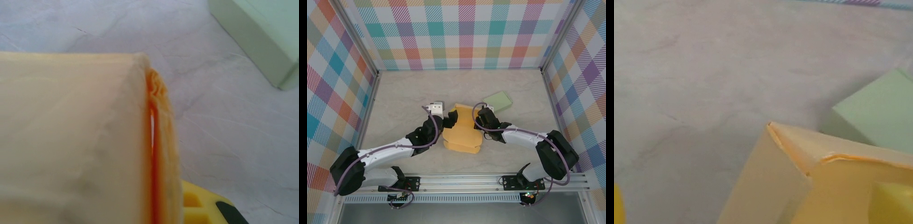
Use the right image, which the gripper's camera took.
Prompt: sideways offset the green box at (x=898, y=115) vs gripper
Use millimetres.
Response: Right by 176 mm

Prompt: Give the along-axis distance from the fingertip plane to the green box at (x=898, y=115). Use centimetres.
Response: Around 26.7 cm

